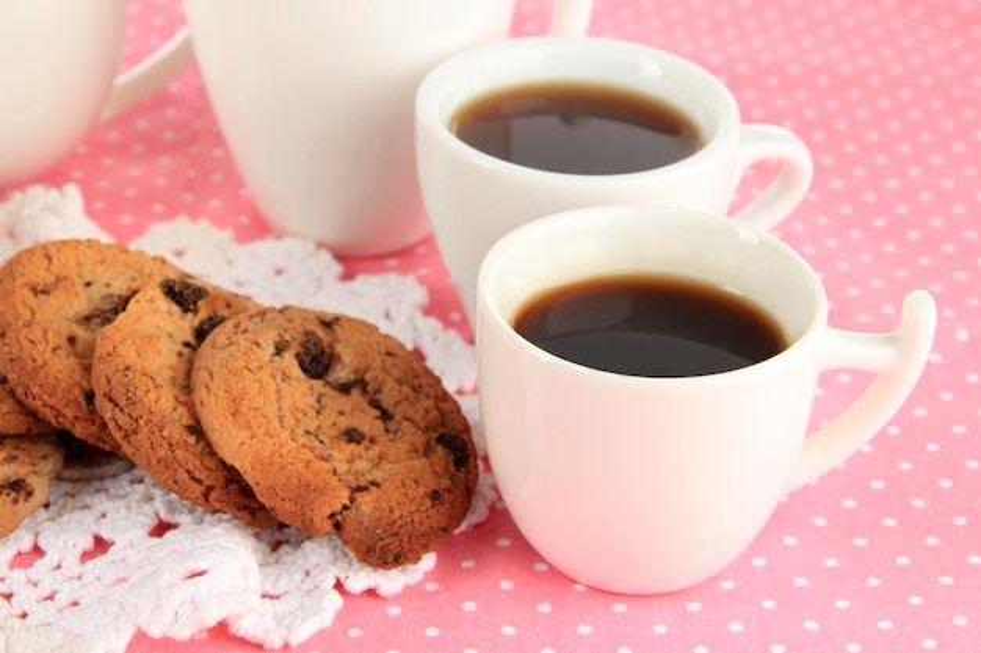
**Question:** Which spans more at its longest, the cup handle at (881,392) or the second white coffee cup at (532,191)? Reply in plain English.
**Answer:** Probably the second white coffee cup.

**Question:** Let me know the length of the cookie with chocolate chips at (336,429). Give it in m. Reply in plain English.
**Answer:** It comes to about 0.060 metres.

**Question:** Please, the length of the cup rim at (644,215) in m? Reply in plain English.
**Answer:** Approximately 0.068 metres.

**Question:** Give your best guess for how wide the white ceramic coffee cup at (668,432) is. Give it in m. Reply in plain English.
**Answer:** 0.085 metres wide.

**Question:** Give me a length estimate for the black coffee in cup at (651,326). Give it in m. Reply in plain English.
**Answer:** That's around 0.052 metres.

